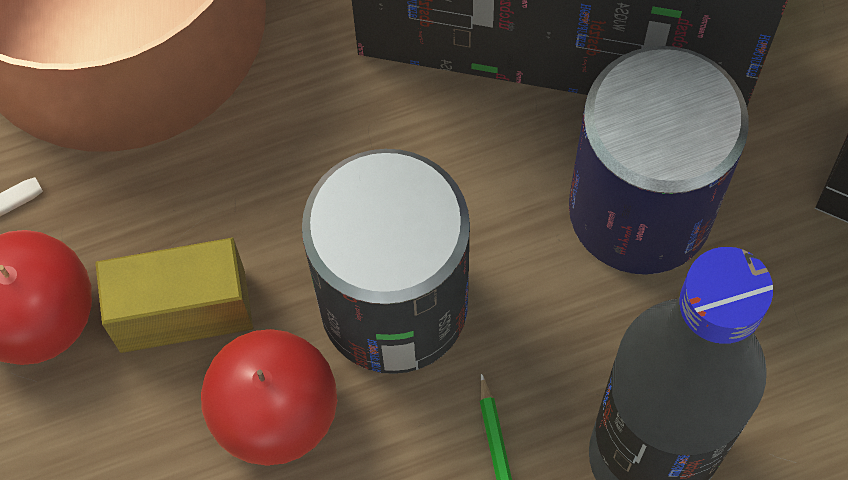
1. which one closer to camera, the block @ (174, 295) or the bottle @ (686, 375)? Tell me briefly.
The bottle is closer to the camera.
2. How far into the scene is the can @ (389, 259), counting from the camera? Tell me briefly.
That's 67.3 centimeters.
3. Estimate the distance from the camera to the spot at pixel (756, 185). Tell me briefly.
Close to 80.3 centimeters.
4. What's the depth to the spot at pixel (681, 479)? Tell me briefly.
67.2 centimeters, roughly.
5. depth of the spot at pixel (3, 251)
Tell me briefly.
Somewhere near 73.4 centimeters.
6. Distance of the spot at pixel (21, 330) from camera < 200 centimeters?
yes
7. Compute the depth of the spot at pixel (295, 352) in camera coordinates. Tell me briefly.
I'd estimate 71.7 centimeters.
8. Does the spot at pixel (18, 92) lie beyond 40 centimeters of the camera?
yes
